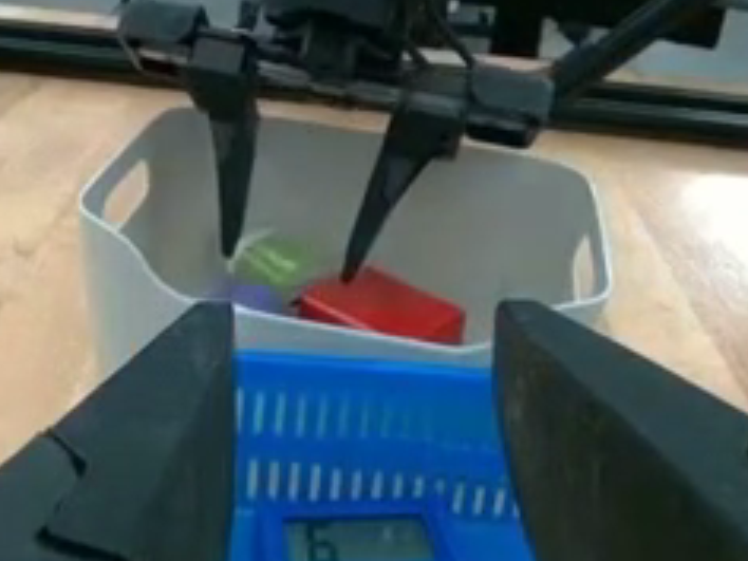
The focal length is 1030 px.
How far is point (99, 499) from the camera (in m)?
0.065
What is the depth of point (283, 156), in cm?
47.3
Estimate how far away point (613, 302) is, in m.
0.505
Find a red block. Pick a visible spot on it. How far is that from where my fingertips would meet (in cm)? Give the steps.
Where the fingertips would meet: pixel (360, 336), depth ≈ 11.0 cm
Red block: pixel (372, 302), depth ≈ 43.2 cm
Forward = object depth - fingertip depth = 43.2 - 11.0 = 32.2 cm
Right of the fingertips ≈ 3.5 cm
Down from the fingertips ≈ 4.2 cm
Straight-line distance = √(forward² + right² + down²) = √(32.2² + 3.5² + 4.2²) = 32.7 cm
